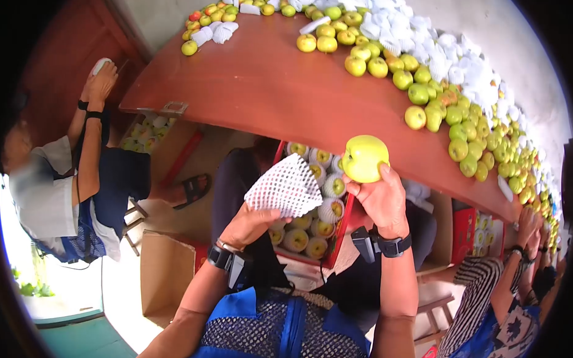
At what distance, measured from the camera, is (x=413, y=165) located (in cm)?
39.7

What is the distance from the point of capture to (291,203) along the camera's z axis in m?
0.290

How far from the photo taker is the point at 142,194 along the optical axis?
515mm

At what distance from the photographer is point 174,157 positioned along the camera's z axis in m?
0.724

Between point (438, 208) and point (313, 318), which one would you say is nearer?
point (313, 318)

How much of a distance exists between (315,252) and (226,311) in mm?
391

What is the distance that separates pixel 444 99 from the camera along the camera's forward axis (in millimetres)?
403

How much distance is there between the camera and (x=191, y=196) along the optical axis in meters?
0.790

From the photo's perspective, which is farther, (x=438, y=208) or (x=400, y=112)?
(x=438, y=208)

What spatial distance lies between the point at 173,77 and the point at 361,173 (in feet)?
2.305

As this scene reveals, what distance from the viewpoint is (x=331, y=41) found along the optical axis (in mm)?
463

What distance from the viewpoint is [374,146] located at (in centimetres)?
23.2

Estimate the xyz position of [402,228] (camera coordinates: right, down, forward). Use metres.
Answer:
(0.176, 0.073, 0.241)

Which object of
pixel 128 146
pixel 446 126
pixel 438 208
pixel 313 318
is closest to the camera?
pixel 313 318

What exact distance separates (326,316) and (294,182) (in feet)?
0.723

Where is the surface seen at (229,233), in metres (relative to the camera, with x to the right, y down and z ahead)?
(-0.096, 0.090, 0.300)

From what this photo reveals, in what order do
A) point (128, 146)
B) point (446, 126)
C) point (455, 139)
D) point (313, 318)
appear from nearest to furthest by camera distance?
point (313, 318)
point (455, 139)
point (446, 126)
point (128, 146)

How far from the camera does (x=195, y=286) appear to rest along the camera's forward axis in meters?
0.276

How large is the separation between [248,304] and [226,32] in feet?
2.749

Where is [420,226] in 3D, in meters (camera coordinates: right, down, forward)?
(0.285, 0.099, 0.320)

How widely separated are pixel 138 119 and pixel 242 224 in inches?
33.82

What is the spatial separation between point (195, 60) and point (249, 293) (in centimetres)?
74.7

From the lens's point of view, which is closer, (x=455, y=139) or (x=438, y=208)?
(x=455, y=139)
